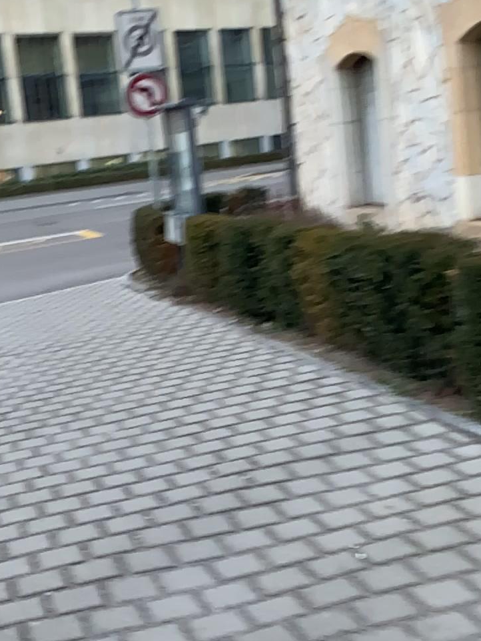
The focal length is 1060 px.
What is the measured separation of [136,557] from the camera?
3.93 m

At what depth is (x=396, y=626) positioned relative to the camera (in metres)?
3.17

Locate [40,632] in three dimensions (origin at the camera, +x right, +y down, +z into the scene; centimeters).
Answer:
(-64, 100, 339)

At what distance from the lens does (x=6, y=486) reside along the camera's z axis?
4862 mm

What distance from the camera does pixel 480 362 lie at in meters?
4.76

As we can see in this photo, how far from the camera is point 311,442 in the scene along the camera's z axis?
5026 millimetres

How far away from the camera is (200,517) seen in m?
4.25

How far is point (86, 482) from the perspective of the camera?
15.8 ft

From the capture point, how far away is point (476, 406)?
16.2 ft

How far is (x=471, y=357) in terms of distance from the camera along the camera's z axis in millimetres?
4800
